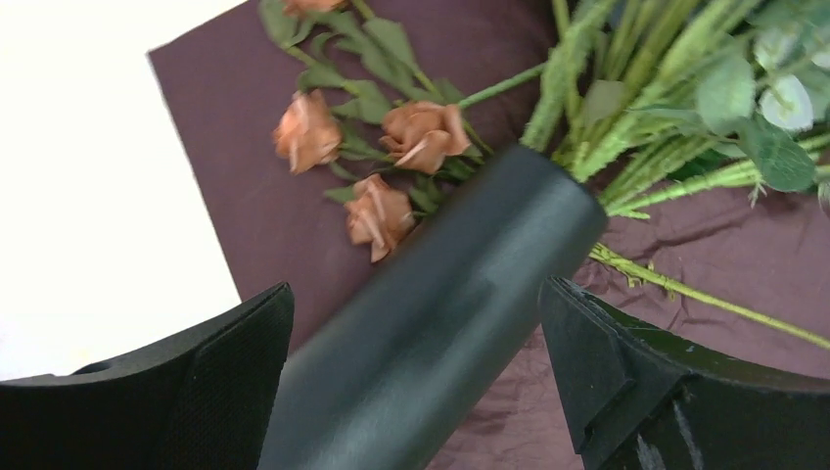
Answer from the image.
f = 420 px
Cropping away the lower part of the picture bit by bit, which of the cream-white flower at (785, 103) or the black vase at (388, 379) is the last to remain?
The cream-white flower.
If the camera image is displayed rotated a half-turn, which side, left or right, would the black vase be on relative to the cream-white flower at (785, 103)?
Right.
If a scanner read this picture from top to bottom, which of the black vase or the cream-white flower at (785, 103) would get scanned first?
The cream-white flower.
So that the arms' paths don't cross, which object should the right-hand arm in the image handle, the black vase or the cream-white flower at (785, 103)?
The cream-white flower.
